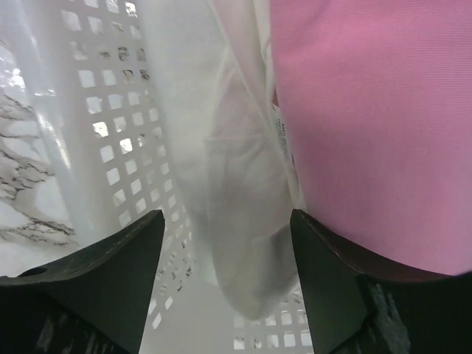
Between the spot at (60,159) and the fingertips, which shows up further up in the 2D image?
The spot at (60,159)
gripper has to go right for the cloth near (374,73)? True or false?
True
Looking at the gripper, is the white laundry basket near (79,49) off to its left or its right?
Left
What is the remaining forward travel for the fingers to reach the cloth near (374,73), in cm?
1.3 cm
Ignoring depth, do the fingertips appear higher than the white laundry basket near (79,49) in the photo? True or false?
False
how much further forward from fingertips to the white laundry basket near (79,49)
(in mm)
112 mm
